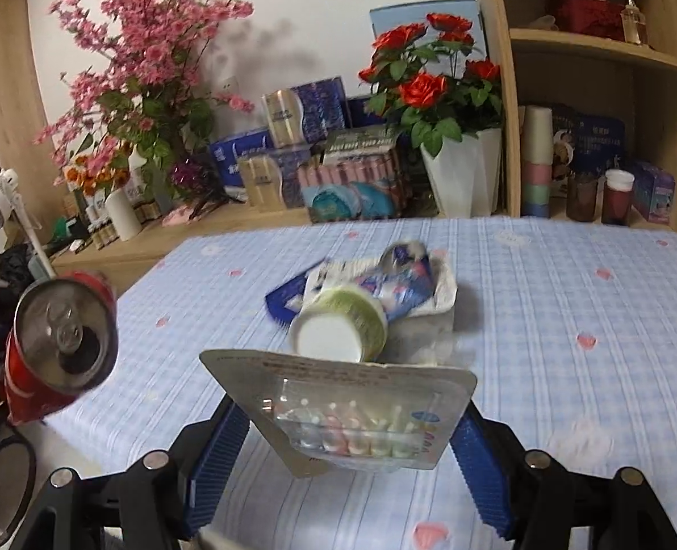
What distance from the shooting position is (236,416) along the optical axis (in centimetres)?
9.7

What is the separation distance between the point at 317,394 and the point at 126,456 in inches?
14.44

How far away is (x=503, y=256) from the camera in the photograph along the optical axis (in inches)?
19.71

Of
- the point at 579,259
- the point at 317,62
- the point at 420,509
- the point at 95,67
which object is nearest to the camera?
the point at 420,509

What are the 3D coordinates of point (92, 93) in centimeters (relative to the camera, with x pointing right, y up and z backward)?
(-79.0, 60.3, -80.6)

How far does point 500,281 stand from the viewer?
447mm

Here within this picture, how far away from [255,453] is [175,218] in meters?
1.05

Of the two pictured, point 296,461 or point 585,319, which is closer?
point 296,461

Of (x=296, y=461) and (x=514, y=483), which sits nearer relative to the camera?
(x=514, y=483)

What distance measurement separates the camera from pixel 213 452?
0.08m

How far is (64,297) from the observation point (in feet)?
0.41

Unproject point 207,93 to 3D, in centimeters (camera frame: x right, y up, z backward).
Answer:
(-45.5, 64.1, -104.4)

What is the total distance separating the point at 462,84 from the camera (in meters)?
0.54

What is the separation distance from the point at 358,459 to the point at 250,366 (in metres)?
0.05

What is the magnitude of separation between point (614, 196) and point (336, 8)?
0.85 metres

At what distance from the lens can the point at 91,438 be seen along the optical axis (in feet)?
1.11

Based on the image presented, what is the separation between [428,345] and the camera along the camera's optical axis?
13.39 inches
